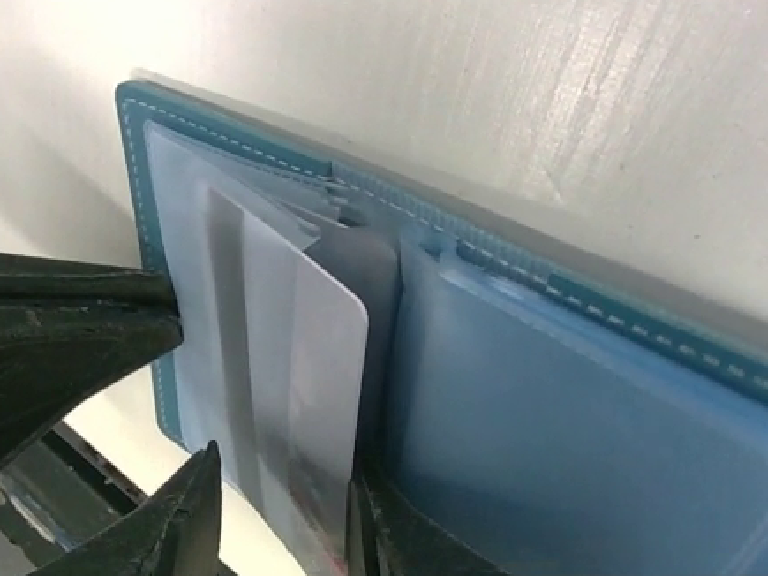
I need to move sideways to line up with the blue card holder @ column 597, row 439, and the move is 4.9 centimetres right.
Measured from the camera, the blue card holder is 10.3 centimetres away.
